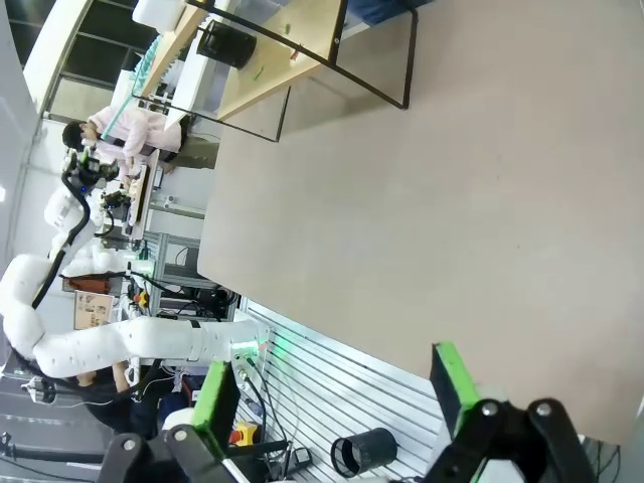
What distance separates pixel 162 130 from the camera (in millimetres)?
2044

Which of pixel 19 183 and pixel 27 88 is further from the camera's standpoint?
pixel 19 183

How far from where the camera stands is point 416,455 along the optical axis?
57.2cm

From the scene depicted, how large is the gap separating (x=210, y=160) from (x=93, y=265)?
109.2 cm

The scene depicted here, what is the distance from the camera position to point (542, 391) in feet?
1.025

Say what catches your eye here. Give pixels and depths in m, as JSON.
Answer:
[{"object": "shelf", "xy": [292, 60], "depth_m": 0.497}]

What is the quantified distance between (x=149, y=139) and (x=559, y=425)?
2389mm

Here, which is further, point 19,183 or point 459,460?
point 19,183

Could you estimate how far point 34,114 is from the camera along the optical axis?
3696 mm

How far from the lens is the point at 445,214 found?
0.451m

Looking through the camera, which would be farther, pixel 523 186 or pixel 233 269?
pixel 233 269

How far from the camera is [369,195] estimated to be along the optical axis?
0.568 meters

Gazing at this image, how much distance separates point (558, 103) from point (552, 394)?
1.060 ft

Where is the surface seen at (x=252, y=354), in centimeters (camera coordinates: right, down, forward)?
(-20.4, 30.5, 100.2)

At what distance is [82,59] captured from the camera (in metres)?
3.823

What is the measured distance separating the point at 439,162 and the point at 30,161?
5949 millimetres

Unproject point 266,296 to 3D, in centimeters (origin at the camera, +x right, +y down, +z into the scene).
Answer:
(-12.3, 10.4, 77.9)

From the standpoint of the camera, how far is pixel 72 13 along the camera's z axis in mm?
3290
